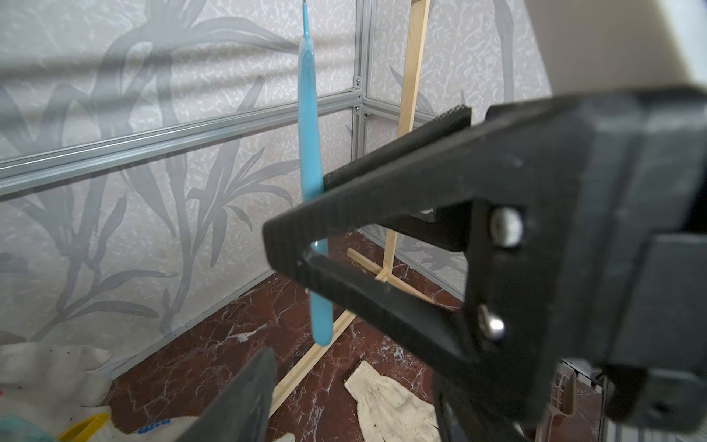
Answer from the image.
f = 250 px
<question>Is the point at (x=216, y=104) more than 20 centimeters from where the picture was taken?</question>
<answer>yes</answer>
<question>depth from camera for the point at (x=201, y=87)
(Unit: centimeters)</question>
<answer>Around 42.6 centimeters.</answer>
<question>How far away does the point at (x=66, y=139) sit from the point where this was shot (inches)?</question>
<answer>Its depth is about 13.3 inches.</answer>
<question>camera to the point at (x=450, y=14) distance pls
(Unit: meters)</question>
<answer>Roughly 0.482 meters.</answer>
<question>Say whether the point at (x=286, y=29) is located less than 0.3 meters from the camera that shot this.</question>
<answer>no</answer>
